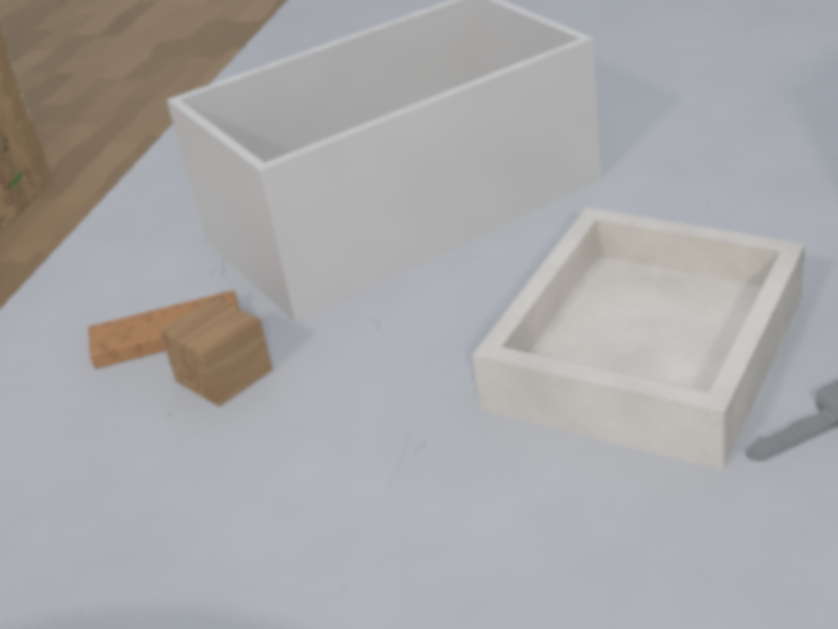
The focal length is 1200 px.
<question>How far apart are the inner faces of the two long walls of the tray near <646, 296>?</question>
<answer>approx. 6.5 cm</answer>
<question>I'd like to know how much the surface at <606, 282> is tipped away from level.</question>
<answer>approx. 0°</answer>
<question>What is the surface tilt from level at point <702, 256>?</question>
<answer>approx. 90°</answer>
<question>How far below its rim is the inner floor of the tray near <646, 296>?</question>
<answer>approx. 1.5 cm</answer>
